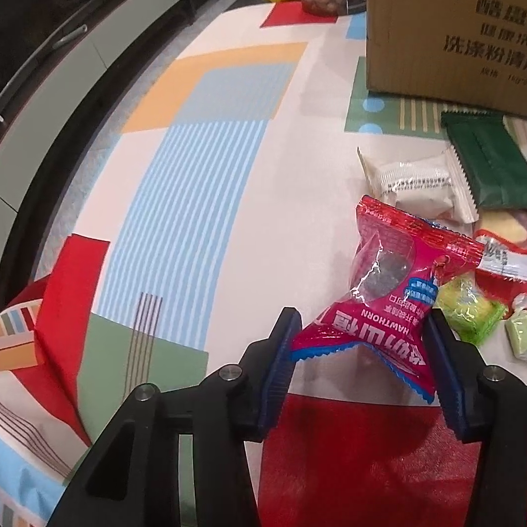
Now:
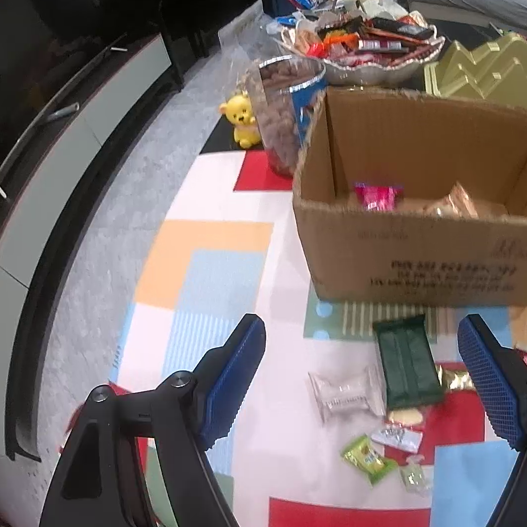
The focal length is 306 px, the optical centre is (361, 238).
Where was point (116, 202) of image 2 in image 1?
[118, 124]
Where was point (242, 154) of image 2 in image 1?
[272, 5]
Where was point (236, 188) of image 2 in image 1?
[263, 26]
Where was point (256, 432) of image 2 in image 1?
[258, 263]
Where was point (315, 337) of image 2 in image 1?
[362, 131]
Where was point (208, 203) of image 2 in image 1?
[230, 38]
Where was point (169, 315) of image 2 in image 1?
[160, 132]
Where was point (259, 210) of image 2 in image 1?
[289, 36]
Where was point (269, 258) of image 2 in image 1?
[302, 66]
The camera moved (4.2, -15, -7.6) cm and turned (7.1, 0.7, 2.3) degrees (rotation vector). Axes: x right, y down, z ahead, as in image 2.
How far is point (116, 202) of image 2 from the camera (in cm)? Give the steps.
Match in image 1: (118, 124)
Lens distortion: too large to triangulate
Estimated depth ≈ 94.4 cm
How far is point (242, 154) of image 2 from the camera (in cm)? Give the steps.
Match in image 1: (272, 5)
Lens distortion: too large to triangulate
Estimated depth ≈ 43.8 cm
